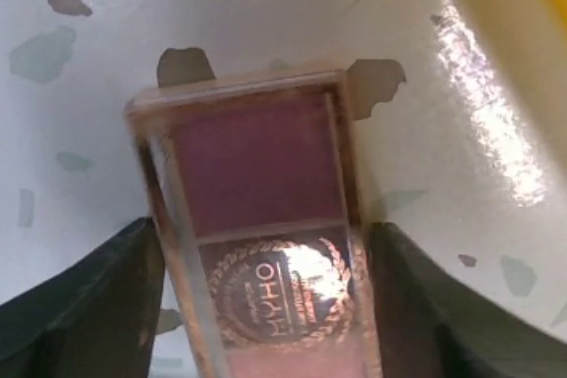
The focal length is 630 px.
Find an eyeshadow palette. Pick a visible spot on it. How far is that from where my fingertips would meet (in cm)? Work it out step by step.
Where the fingertips would meet: at (267, 235), depth ~ 14.8 cm
Eyeshadow palette: at (247, 159), depth ~ 13.4 cm
Ahead = object depth - fingertip depth = 13.4 - 14.8 = -1.4 cm
Right of the fingertips ~ -0.3 cm
Down from the fingertips ~ -1.8 cm
Straight-line distance = sqrt(ahead**2 + right**2 + down**2) = sqrt((-1.4)**2 + (-0.3)**2 + (-1.8)**2) = 2.3 cm
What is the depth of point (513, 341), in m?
0.08
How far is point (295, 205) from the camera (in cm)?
13.8
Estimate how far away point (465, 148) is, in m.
0.14
